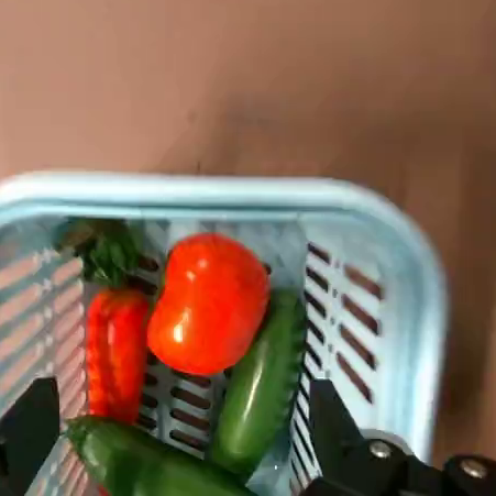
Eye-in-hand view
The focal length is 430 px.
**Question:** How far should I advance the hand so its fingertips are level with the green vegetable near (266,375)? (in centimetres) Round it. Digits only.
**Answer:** 12

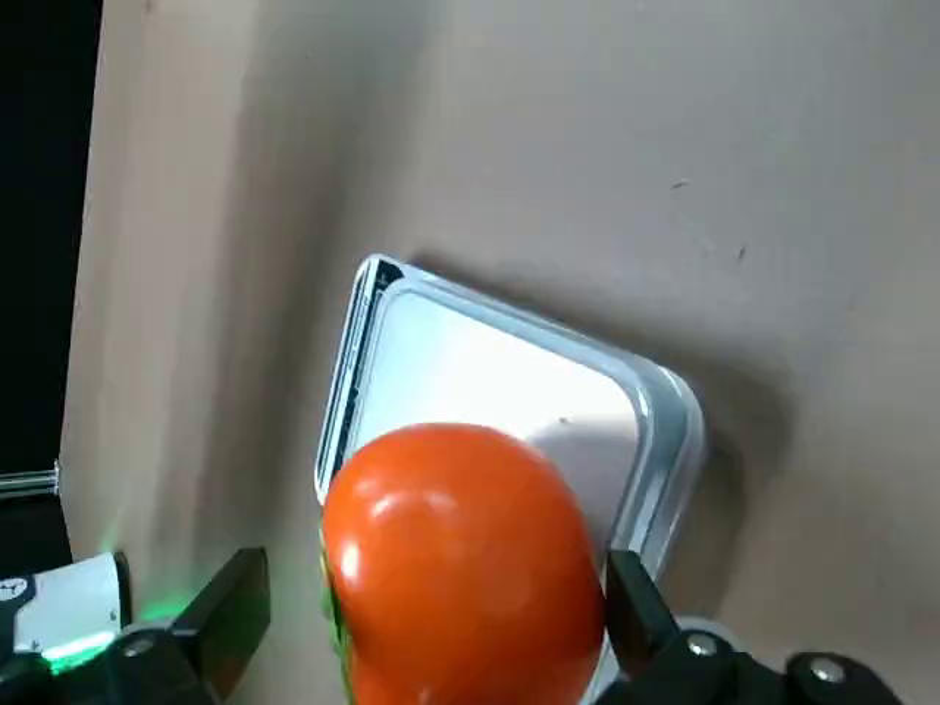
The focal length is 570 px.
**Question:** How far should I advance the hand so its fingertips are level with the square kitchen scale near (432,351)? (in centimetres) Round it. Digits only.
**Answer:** 8

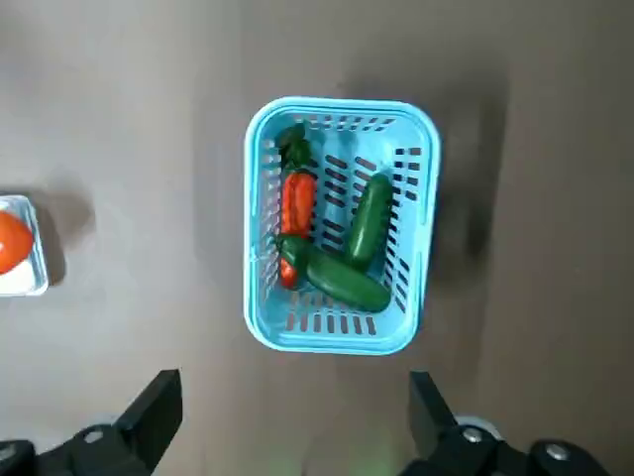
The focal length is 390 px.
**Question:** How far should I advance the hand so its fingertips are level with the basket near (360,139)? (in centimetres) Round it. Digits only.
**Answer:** 40

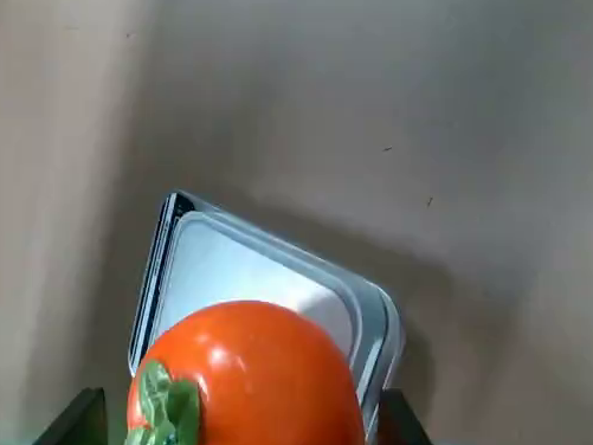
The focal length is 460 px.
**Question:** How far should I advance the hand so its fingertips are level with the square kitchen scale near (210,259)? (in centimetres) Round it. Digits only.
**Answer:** 10

